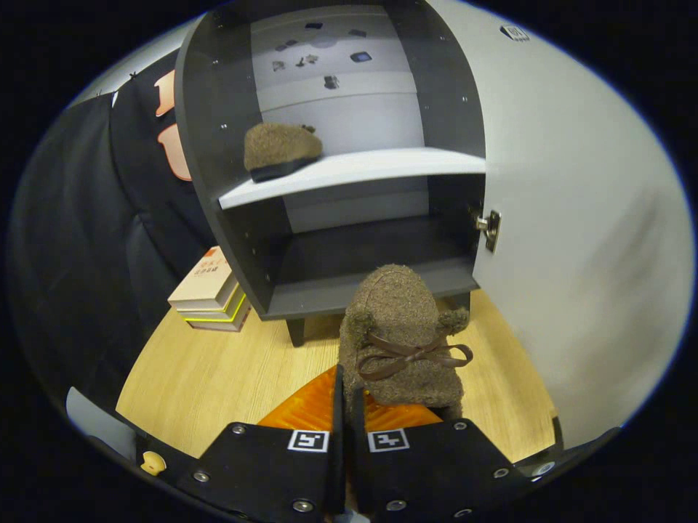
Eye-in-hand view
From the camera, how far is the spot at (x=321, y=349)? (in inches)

15.1 inches.

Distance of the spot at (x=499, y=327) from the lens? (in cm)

34.4 centimeters.

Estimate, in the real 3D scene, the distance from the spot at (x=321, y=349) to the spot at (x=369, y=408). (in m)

0.316 meters.

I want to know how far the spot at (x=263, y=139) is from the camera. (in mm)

235 millimeters.

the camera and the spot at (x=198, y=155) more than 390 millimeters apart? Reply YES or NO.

NO.

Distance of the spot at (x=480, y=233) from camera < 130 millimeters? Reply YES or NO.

NO.

